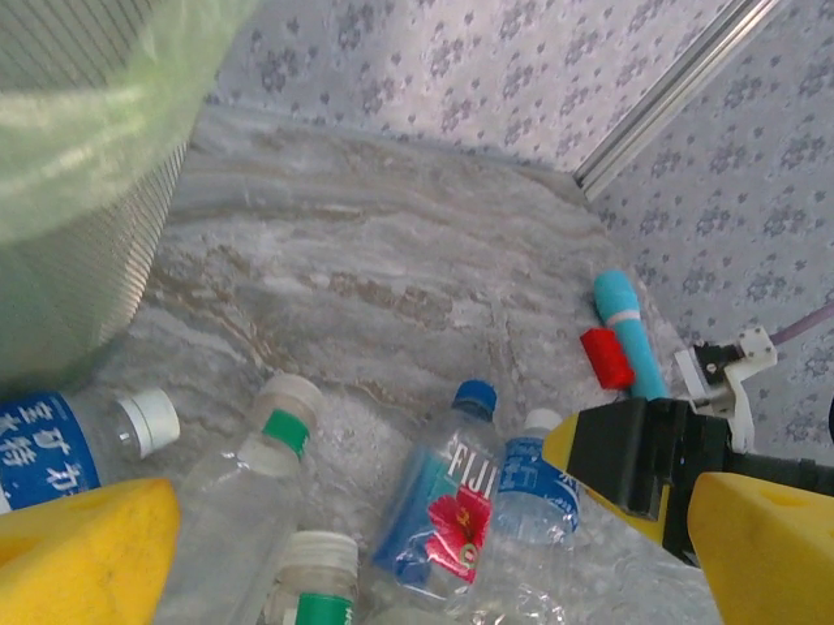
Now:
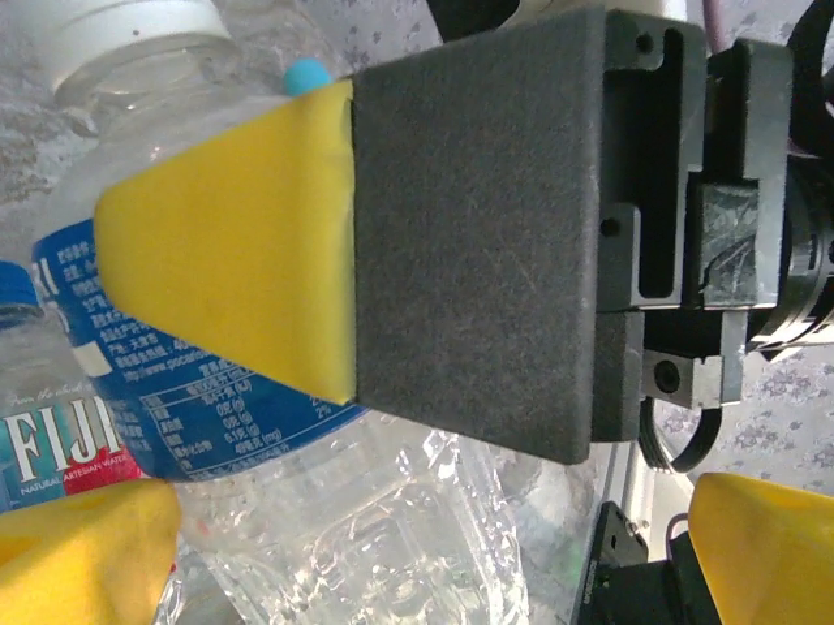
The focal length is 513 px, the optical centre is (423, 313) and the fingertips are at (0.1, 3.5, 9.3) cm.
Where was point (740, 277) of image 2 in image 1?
out of view
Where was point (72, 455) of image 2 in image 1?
[469, 481]
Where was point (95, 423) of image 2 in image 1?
[486, 477]
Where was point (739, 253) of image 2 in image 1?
out of view
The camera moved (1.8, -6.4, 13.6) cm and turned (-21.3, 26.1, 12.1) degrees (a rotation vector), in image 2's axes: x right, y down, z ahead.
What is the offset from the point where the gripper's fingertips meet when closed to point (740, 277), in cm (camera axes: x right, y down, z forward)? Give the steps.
Same point in image 1: out of view, so can't triangulate
Estimated depth ≈ 7.6 cm
Right of the camera = (x - centre x) × depth / focal length = (740 - 423) × 7.6 / 513 = 4.7 cm
Down from the camera = (y - centre y) × depth / focal length = (277 - 313) × 7.6 / 513 = -0.5 cm
From the fingertips = (right, down, depth) - fingertips = (4.7, -0.5, 7.6) - (0.1, 3.5, 9.3) = (4.6, -4.0, -1.7) cm
Between the fingers? no
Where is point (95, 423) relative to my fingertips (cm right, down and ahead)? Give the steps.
Same point in image 1: (486, 477)
Lens distortion: small
Without the rotation = (486, 477) rotated by (21.3, -26.1, -12.1) degrees = (260, 290)
Disparity in x = 260 - 95 = 165 px
Pixels from centre = 260 - 423 = -163 px
Depth = (focal length × move right - pixels from centre × move ahead) / disparity = (513 × 1.8 - (-163) × 13.6) / 165 = (923.4 - (-2216.8)) / 165 = 3140.2 / 165 = 19.0 cm
Right of the camera ≈ -12.3 cm
Down from the camera ≈ 4.2 cm
From the fingertips = (right, down, depth) - fingertips = (-12.3, 4.2, 19.0) - (0.1, 3.5, 9.3) = (-12.4, 0.7, 9.7) cm
Between the fingers? no
